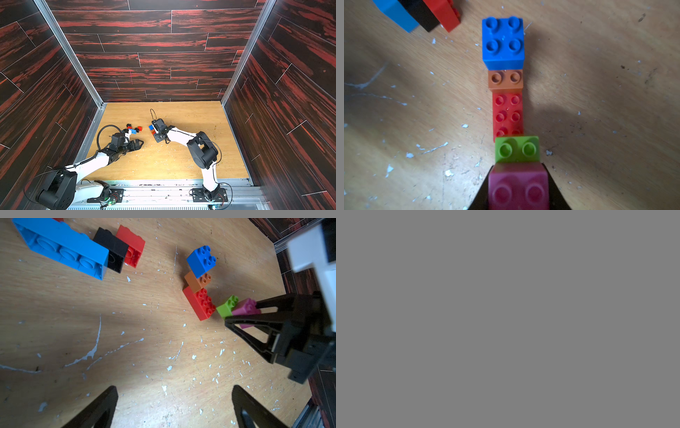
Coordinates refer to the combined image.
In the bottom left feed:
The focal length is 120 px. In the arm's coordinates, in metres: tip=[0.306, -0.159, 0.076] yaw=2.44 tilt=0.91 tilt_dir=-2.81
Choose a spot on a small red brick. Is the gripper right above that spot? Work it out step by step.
Small red brick: pixel (132, 245)
Spot straight below the gripper: (142, 379)
Gap right in the image ≈ -0.035 m
Gap up in the image ≈ 0.150 m
Image right, in the arm's axes = (cos(yaw), sin(yaw)) = (cos(2.44), sin(2.44)) = (-0.764, 0.645)
Image up, in the arm's axes = (-sin(yaw), cos(yaw)) = (-0.645, -0.764)
Move = gap right × image right + gap up × image up = -0.035 × (-0.764, 0.645) + 0.150 × (-0.645, -0.764) = (-0.070, -0.137) m
Target = tip + move = (0.306, -0.159) + (-0.070, -0.137) = (0.236, -0.296) m
Length of the move = √((-0.070)² + (-0.137)²) = 0.154 m
Lined up (within 0.02 m)? 0.154 ≥ 0.02, so no
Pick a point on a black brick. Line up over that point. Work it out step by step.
Black brick: pixel (113, 248)
Spot straight below the gripper: (142, 379)
Gap right in the image ≈ -0.055 m
Gap up in the image ≈ 0.133 m
Image right, in the arm's axes = (cos(yaw), sin(yaw)) = (cos(2.44), sin(2.44)) = (-0.764, 0.645)
Image up, in the arm's axes = (-sin(yaw), cos(yaw)) = (-0.645, -0.764)
Move = gap right × image right + gap up × image up = -0.055 × (-0.764, 0.645) + 0.133 × (-0.645, -0.764) = (-0.044, -0.137) m
Target = tip + move = (0.306, -0.159) + (-0.044, -0.137) = (0.262, -0.296) m
Length of the move = √((-0.044)² + (-0.137)²) = 0.144 m
Already lined up (within 0.02 m)? 0.144 ≥ 0.02, so no
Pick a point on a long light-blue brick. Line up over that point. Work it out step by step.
Long light-blue brick: pixel (61, 246)
Spot straight below the gripper: (142, 379)
Gap right in the image ≈ -0.096 m
Gap up in the image ≈ 0.120 m
Image right, in the arm's axes = (cos(yaw), sin(yaw)) = (cos(2.44), sin(2.44)) = (-0.764, 0.645)
Image up, in the arm's axes = (-sin(yaw), cos(yaw)) = (-0.645, -0.764)
Move = gap right × image right + gap up × image up = -0.096 × (-0.764, 0.645) + 0.120 × (-0.645, -0.764) = (-0.004, -0.154) m
Target = tip + move = (0.306, -0.159) + (-0.004, -0.154) = (0.302, -0.313) m
Length of the move = √((-0.004)² + (-0.154)²) = 0.154 m
Already lined up (within 0.02 m)? 0.154 ≥ 0.02, so no
